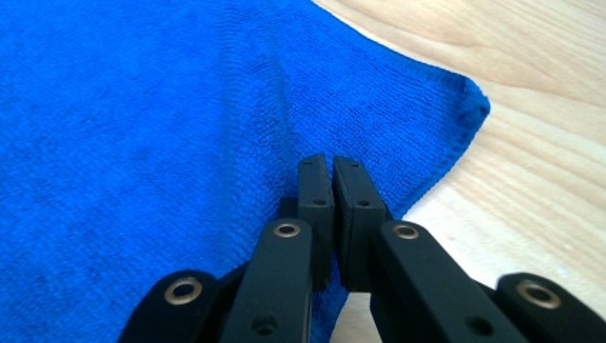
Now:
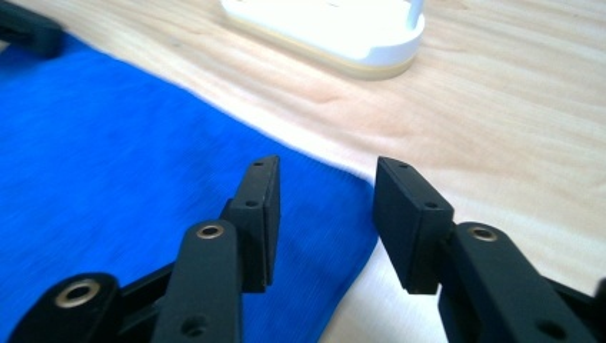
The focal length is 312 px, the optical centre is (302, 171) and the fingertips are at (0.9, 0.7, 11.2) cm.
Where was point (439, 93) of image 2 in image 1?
[514, 5]
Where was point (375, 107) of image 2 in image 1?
[439, 12]
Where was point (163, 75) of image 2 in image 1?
out of view
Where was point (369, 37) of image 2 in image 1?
out of view
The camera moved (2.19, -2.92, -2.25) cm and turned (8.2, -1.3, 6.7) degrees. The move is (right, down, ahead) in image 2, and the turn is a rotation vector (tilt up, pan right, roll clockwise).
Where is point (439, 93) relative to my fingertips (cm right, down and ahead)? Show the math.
Match in image 1: (514, 5)
Lens distortion: small
With the camera's turn undone = (514, 5) rotated by (-8.2, 1.3, -6.7) degrees = (492, 35)
Shift in y = 35 - 93 = -58 px
Pixels from centre = 35 - 171 = -136 px
Depth = (focal length * move down - pixels from centre * move ahead) / shift = (312 * (-2.92) - (-136) * (-2.25)) / (-58) = (-911.04 - 306) / (-58) = -1217.04 / (-58) = 21.0 cm
Right of the camera = (x - centre x) * depth / focal length = (439 - 302) * 21.0 / 312 = 9.2 cm
Down from the camera = (y - centre y) * depth / focal length = (93 - 171) * 21.0 / 312 = -5.2 cm
Offset = (right, down, depth) - fingertips = (9.2, -5.2, 21.0) - (0.9, 0.7, 11.2) = (8.3, -5.9, 9.8) cm
Is that point where the fingertips would close? no
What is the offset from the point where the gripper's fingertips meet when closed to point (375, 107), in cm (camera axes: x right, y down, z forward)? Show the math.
Match in image 1: (439, 12)
Lens distortion: small
With the camera's turn undone = (439, 12) rotated by (-8.2, 1.3, -6.7) degrees = (423, 49)
Shift in y = 49 - 107 = -58 px
Pixels from centre = 49 - 171 = -122 px
Depth = (focal length * move down - pixels from centre * move ahead) / shift = (312 * (-2.92) - (-122) * (-2.25)) / (-58) = (-911.04 - 274.5) / (-58) = -1185.54 / (-58) = 20.4 cm
Right of the camera = (x - centre x) * depth / focal length = (375 - 302) * 20.4 / 312 = 4.8 cm
Down from the camera = (y - centre y) * depth / focal length = (107 - 171) * 20.4 / 312 = -4.2 cm
Offset = (right, down, depth) - fingertips = (4.8, -4.2, 20.4) - (0.9, 0.7, 11.2) = (3.9, -4.9, 9.2) cm
Is that point where the fingertips would close? no
